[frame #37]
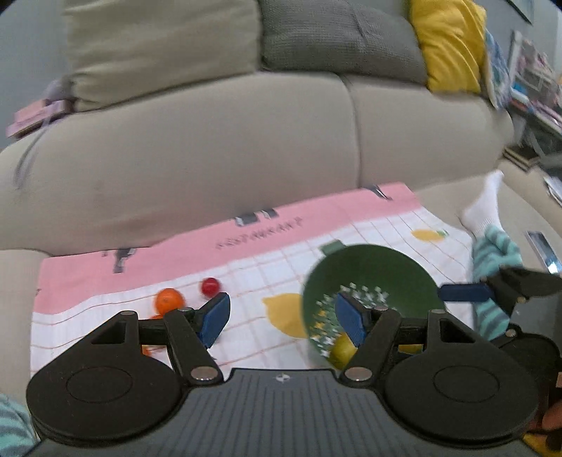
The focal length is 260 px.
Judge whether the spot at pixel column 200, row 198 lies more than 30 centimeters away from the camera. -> Yep
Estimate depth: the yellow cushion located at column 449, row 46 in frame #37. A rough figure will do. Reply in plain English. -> Its depth is about 51 centimeters.
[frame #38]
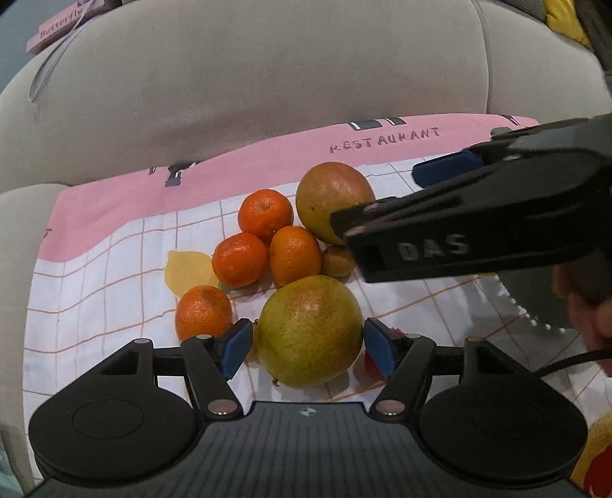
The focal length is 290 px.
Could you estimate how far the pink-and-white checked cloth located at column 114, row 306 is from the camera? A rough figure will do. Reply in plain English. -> Roughly 22 centimeters.
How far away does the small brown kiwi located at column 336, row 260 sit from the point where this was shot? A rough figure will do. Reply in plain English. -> About 21 centimeters.
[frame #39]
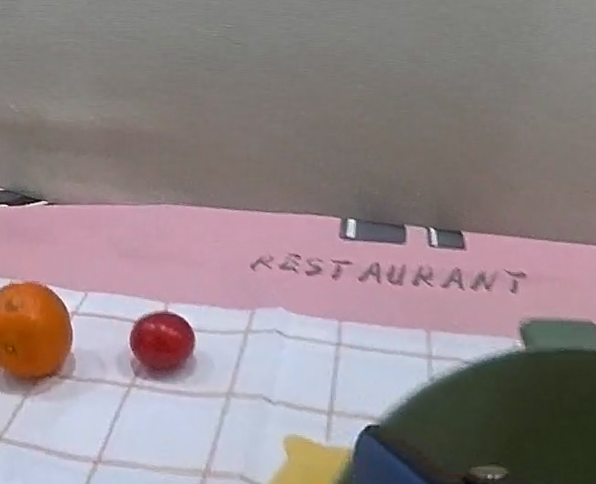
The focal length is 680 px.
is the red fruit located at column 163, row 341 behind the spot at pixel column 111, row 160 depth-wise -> Nope
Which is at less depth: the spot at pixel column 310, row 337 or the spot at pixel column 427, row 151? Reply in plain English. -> The spot at pixel column 310, row 337 is closer to the camera.
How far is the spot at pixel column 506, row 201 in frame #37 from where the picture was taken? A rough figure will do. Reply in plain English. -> About 63 centimeters from the camera.
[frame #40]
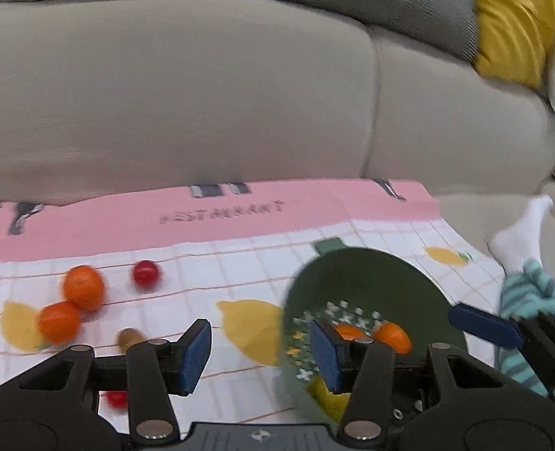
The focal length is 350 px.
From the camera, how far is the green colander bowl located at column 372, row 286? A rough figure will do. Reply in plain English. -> Somewhere near 37 centimeters.
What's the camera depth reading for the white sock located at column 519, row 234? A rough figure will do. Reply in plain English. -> Maybe 54 centimeters.
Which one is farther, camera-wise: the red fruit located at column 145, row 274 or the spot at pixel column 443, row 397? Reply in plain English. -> It's the red fruit located at column 145, row 274.
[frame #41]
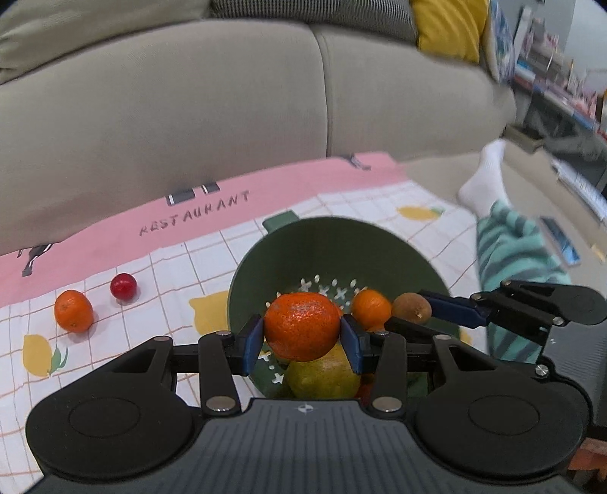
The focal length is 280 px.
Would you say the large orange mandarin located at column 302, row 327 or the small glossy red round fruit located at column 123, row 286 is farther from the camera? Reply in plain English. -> That would be the small glossy red round fruit.
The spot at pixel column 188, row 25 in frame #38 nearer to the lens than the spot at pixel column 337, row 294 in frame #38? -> Nope
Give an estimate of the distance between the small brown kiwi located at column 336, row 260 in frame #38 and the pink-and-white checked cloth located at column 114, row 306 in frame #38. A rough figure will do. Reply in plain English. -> About 21 centimeters apart.
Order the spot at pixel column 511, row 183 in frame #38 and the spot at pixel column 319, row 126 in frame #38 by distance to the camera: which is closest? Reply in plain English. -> The spot at pixel column 511, row 183 in frame #38.
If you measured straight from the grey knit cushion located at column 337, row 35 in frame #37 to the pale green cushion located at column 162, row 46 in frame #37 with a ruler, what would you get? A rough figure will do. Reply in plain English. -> About 38 centimeters.
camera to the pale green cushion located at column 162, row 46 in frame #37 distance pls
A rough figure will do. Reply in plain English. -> Around 37 centimeters.
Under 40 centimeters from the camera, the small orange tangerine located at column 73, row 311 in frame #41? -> Yep
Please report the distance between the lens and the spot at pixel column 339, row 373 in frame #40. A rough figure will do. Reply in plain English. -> The spot at pixel column 339, row 373 in frame #40 sits about 10 centimeters away.
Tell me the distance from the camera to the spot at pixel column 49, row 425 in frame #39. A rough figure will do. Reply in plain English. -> Its depth is about 29 centimeters.
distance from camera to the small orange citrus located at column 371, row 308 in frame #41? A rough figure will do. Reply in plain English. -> That's 26 centimeters.
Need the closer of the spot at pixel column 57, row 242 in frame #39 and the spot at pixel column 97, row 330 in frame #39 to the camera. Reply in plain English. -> The closer one is the spot at pixel column 97, row 330 in frame #39.
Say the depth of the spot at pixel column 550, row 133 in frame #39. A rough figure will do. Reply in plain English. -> 45 centimeters, roughly.
